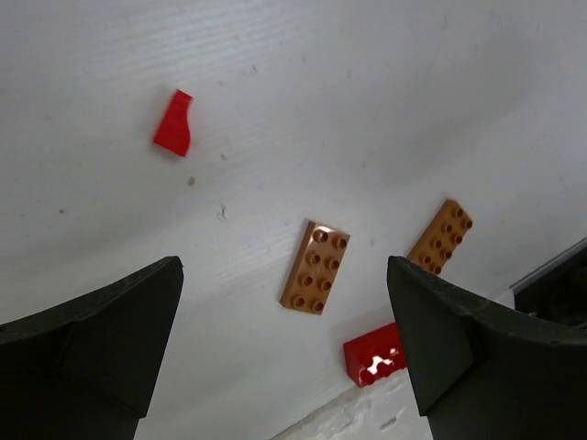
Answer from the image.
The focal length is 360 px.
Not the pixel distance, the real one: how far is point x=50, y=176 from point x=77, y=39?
2.8 inches
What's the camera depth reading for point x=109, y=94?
7.5 inches
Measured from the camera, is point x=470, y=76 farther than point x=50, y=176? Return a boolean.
True
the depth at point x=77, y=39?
7.1 inches
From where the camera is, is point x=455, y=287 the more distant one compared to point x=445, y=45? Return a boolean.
False
